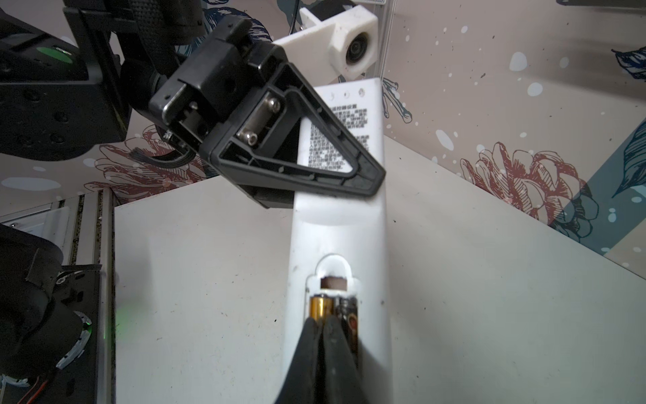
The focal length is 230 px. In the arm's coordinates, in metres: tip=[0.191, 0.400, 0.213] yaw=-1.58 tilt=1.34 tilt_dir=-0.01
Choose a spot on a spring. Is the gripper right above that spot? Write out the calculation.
Spring: at (344, 301)
Spot straight below the gripper: below the picture
Error right in the picture ≈ 0.011 m
Error up in the picture ≈ 0.007 m
Picture right, in the arm's axes = (cos(yaw), sin(yaw)) = (cos(-1.58), sin(-1.58)) = (-0.009, -1.000)
Picture up, in the arm's axes = (-sin(yaw), cos(yaw)) = (1.000, -0.009)
Move = error right * picture right + error up * picture up = 0.011 * (-0.009, -1.000) + 0.007 * (1.000, -0.009) = (0.007, -0.011) m
Goal = tip + move = (0.191, 0.400) + (0.007, -0.011) = (0.198, 0.389) m
Length of the move = sqrt(0.007^2 + (-0.011)^2) = 0.013 m
Lined up (within 0.02 m)? 0.013 < 0.02, so yes
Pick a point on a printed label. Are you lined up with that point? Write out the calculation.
Printed label: at (328, 146)
Spot straight below the gripper: below the picture
Error right in the picture ≈ 0.003 m
Error up in the picture ≈ 0.070 m
Picture right, in the arm's axes = (cos(yaw), sin(yaw)) = (cos(-1.58), sin(-1.58)) = (-0.009, -1.000)
Picture up, in the arm's axes = (-sin(yaw), cos(yaw)) = (1.000, -0.009)
Move = error right * picture right + error up * picture up = 0.003 * (-0.009, -1.000) + 0.070 * (1.000, -0.009) = (0.070, -0.004) m
Goal = tip + move = (0.191, 0.400) + (0.070, -0.004) = (0.261, 0.396) m
Length of the move = sqrt(0.070^2 + (-0.004)^2) = 0.070 m
Lined up (within 0.02 m)? 0.070 >= 0.02, so no
